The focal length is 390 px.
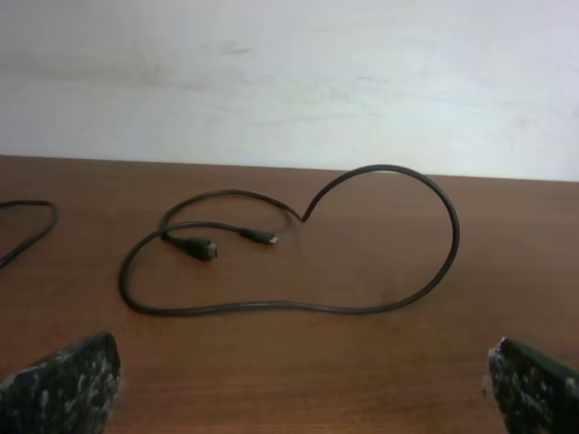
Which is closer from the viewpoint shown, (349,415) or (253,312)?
(349,415)

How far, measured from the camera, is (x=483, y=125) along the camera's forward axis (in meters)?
0.606

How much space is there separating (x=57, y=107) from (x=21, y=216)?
0.199 metres

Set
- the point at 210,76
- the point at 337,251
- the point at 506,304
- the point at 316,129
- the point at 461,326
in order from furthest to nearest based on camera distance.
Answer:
the point at 316,129 → the point at 210,76 → the point at 337,251 → the point at 506,304 → the point at 461,326

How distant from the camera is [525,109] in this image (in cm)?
59.2

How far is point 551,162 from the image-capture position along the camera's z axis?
63.7 cm

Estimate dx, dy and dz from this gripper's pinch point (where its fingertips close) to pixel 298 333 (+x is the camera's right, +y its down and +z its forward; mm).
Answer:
(3, 65, 237)

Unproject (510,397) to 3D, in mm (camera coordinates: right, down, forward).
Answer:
(51, 42, 86)

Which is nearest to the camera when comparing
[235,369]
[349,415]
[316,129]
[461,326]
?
[349,415]

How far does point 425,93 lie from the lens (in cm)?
57.9

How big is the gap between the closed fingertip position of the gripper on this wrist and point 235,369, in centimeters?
22.4

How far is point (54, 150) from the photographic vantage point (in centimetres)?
61.6

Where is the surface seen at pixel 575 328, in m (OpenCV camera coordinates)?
(0.269, 0.105, 0.347)

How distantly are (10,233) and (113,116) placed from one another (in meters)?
0.230

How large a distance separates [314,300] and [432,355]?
113 mm

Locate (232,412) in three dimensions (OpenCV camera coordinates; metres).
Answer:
(-0.039, 0.133, 0.267)

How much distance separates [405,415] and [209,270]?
8.85 inches

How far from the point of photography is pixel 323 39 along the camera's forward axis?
54.2cm

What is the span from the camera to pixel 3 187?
0.526 metres

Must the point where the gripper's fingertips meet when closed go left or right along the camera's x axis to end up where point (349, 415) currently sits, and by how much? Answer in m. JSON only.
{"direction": "right", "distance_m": 0.036}

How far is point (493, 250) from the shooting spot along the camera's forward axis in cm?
45.6

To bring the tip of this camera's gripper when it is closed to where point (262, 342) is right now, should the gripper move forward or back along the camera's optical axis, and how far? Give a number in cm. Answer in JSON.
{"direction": "forward", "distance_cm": 22.6}

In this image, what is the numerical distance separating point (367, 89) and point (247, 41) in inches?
7.23

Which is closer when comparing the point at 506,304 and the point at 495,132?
the point at 506,304

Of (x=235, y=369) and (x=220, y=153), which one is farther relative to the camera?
(x=220, y=153)

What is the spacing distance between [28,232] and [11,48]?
0.916 ft

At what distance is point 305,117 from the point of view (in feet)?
1.954
